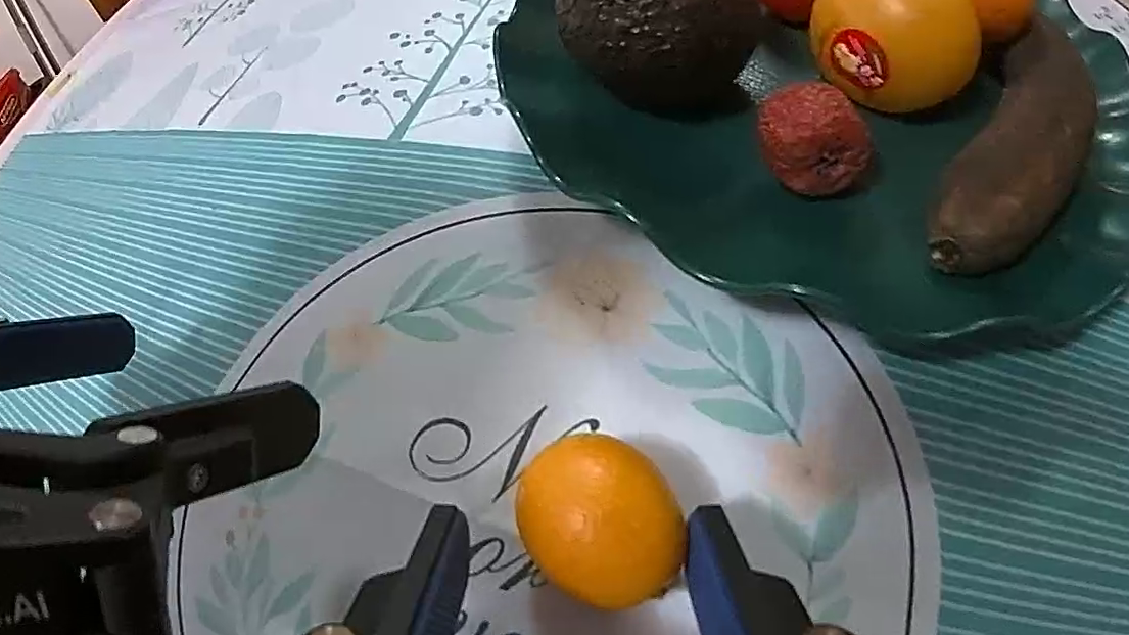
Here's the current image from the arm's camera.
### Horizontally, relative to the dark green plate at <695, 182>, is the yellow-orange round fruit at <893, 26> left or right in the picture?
Right.

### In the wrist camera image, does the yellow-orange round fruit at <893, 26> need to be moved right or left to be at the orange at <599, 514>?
Left.

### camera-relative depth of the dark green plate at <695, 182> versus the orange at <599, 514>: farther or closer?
Farther.

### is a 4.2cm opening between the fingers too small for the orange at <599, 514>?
No.

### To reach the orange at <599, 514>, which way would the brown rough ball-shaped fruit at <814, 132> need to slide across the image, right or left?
Left.

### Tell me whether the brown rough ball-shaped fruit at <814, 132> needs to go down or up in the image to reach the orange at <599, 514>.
Down.

